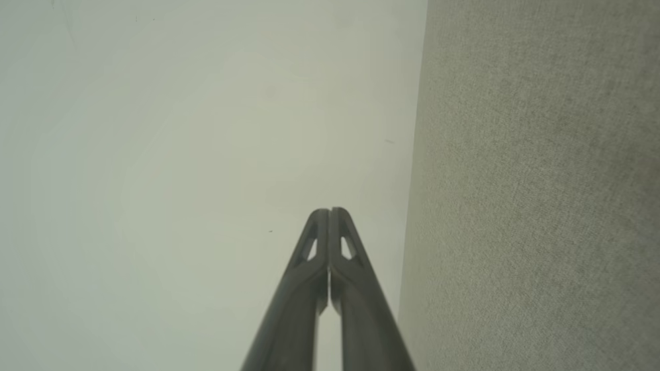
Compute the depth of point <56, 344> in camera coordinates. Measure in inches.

23.0

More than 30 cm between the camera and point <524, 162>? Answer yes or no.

No

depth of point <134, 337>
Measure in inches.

23.9

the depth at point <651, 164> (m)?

0.120

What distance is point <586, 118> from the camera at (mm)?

151

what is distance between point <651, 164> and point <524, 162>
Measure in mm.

77

